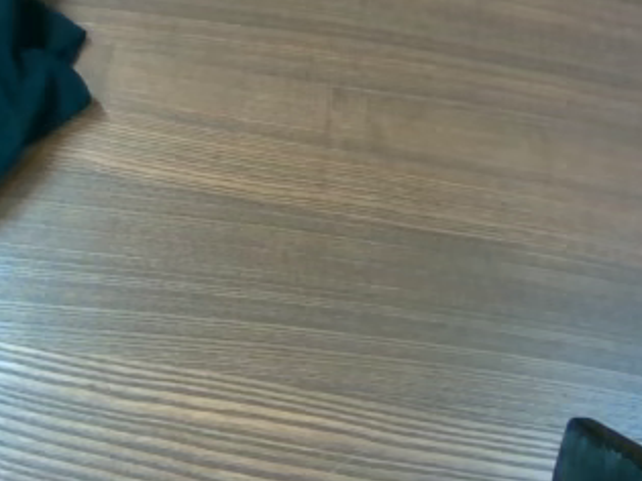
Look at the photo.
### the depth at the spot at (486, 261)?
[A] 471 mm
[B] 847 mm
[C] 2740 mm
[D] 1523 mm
[A] 471 mm

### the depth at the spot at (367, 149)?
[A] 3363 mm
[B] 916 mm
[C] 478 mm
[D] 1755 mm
[C] 478 mm

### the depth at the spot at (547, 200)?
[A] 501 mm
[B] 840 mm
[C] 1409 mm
[A] 501 mm

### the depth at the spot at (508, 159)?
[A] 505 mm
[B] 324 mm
[A] 505 mm

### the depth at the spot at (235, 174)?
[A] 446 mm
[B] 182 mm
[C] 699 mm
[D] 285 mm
[A] 446 mm

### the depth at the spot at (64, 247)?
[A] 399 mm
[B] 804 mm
[A] 399 mm

